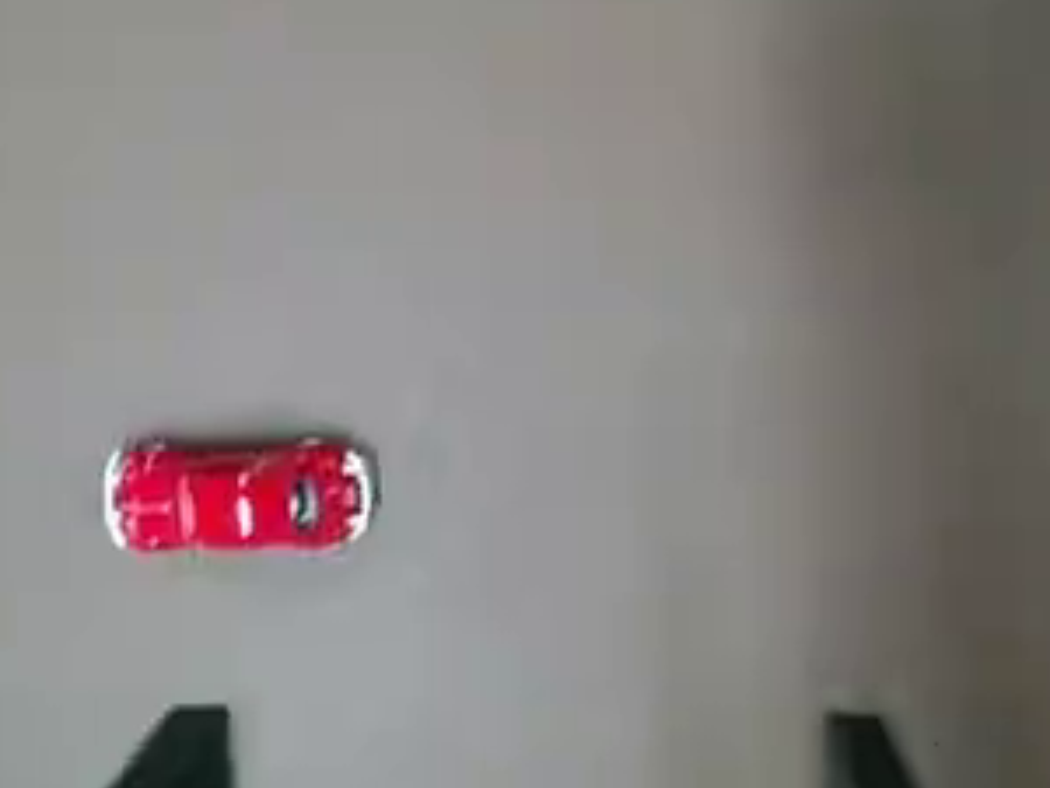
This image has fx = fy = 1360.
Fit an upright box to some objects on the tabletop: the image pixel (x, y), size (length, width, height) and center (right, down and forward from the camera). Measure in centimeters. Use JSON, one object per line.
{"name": "red toy car", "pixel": [313, 495], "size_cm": [11.6, 4.8, 2.8], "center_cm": [-12.2, 4.3, 60.8]}

